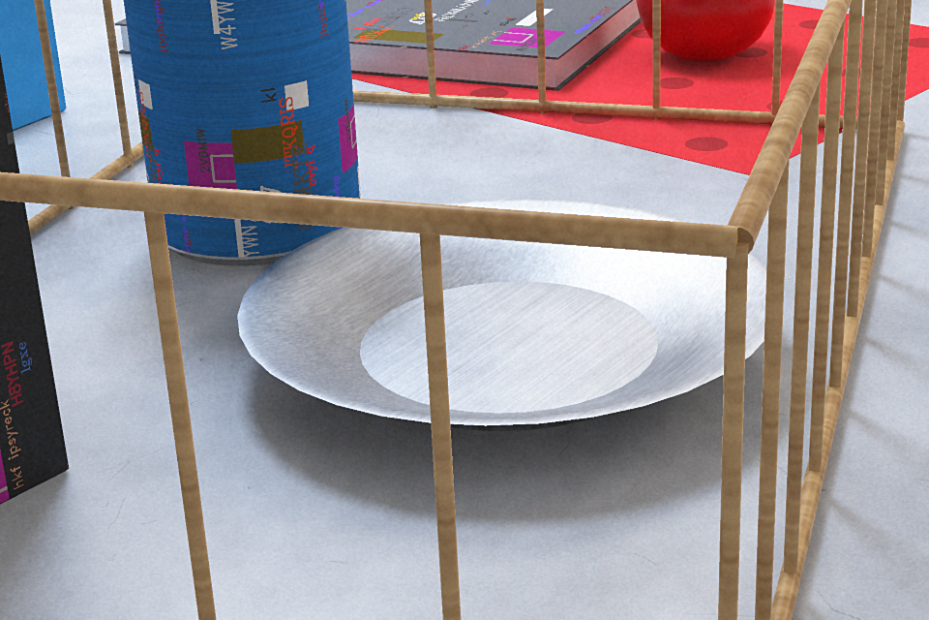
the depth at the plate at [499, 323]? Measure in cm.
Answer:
50.6 centimeters
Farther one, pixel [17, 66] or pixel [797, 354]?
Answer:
Pixel [17, 66]
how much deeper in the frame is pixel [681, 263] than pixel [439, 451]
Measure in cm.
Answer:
23.9 centimeters
